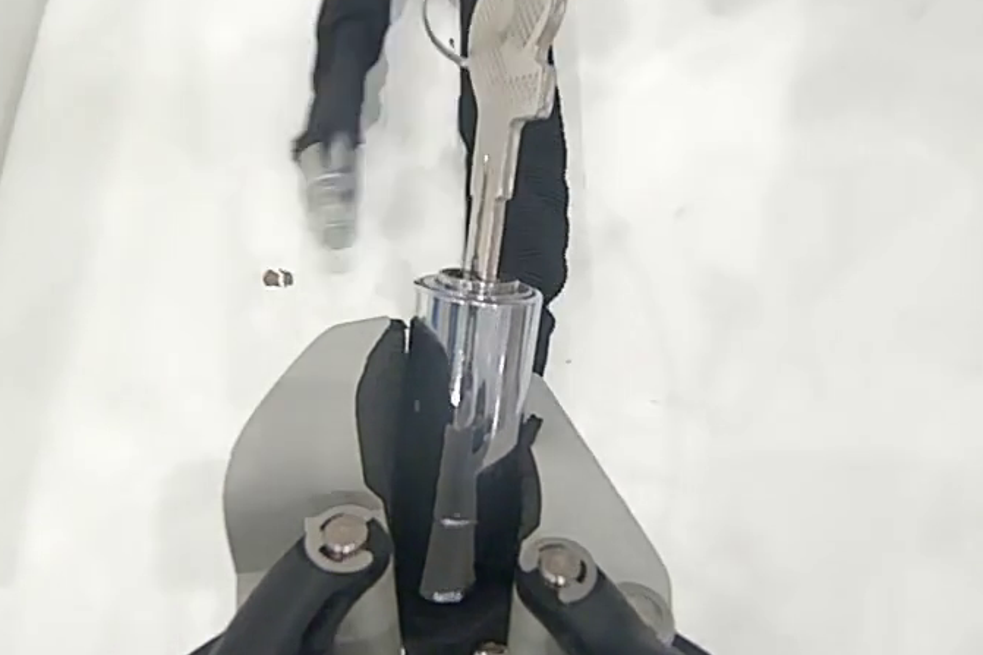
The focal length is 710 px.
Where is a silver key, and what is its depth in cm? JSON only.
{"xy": [517, 13], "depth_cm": 10.1}
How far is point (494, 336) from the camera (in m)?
0.109
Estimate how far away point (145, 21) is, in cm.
23.7
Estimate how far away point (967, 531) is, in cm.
23.1
